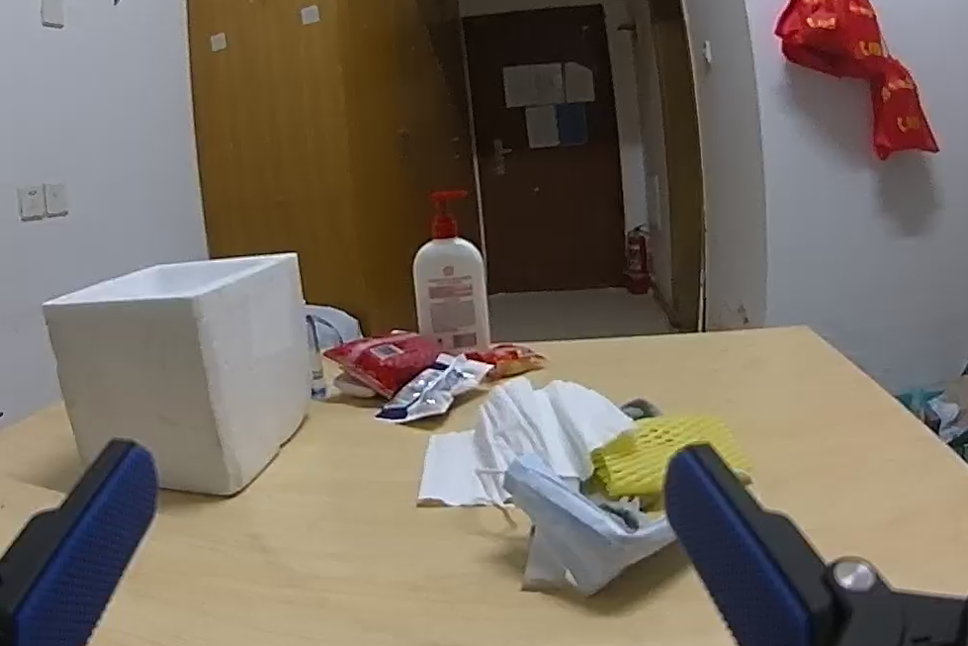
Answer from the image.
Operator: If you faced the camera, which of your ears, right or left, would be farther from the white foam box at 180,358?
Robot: Left
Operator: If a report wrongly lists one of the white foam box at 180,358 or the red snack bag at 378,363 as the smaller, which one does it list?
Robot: The white foam box
